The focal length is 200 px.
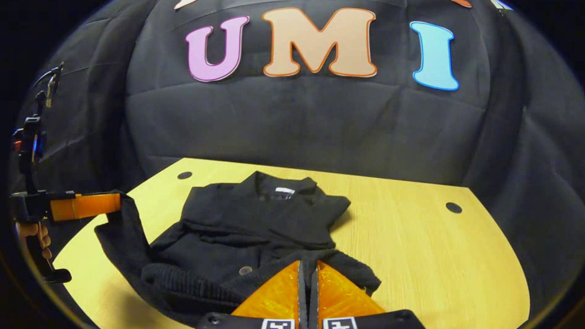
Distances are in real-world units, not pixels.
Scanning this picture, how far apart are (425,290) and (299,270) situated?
23.5 cm

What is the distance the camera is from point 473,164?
51.9cm

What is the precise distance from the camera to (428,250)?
10.77 inches

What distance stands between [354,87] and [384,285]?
22.26 inches

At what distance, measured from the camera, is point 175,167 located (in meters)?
0.666

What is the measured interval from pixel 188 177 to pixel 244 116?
29.3cm

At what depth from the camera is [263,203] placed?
1.292 feet

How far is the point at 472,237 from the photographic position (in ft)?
0.944

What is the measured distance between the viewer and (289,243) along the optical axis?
0.928 feet

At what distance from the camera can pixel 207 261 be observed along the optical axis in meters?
0.264

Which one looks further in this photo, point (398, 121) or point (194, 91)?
point (194, 91)

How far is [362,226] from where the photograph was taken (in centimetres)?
35.2

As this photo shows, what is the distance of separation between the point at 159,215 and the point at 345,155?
560 mm

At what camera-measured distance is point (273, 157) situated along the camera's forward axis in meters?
0.702

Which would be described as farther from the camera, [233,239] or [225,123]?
[225,123]

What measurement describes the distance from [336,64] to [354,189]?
0.416 meters

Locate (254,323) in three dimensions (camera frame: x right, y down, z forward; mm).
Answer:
(-16, 70, 56)

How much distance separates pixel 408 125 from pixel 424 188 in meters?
0.220

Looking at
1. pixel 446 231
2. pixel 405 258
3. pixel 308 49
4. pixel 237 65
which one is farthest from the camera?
pixel 237 65

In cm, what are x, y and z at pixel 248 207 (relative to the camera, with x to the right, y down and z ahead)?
(-8.3, 8.9, 37.4)

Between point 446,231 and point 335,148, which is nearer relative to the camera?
point 446,231

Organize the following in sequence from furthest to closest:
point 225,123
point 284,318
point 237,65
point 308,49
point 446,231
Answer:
point 225,123 > point 237,65 > point 308,49 > point 446,231 > point 284,318

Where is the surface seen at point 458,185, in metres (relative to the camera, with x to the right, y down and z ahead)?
(0.596, 0.059, 0.561)
